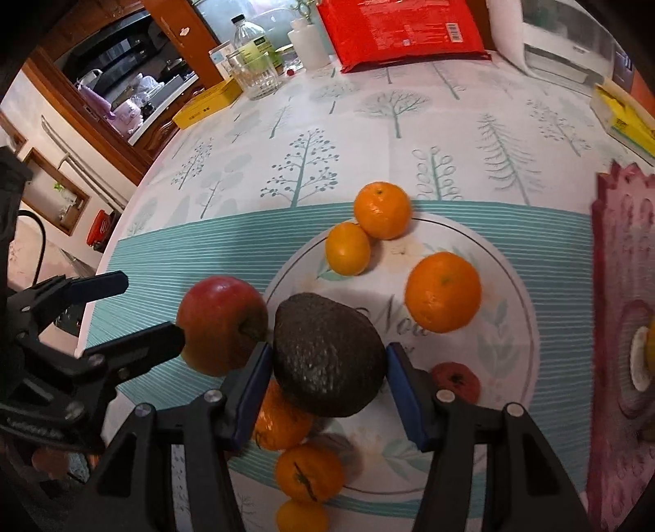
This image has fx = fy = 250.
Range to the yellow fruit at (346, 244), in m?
About 0.157 m.
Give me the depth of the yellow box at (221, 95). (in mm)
I'd estimate 406 mm.
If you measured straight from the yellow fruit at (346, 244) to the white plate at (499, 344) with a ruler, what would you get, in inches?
Estimated: 4.6 in.
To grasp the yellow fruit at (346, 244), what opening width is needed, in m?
Around 0.029 m across.
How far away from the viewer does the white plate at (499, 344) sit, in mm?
Depth: 126 mm.
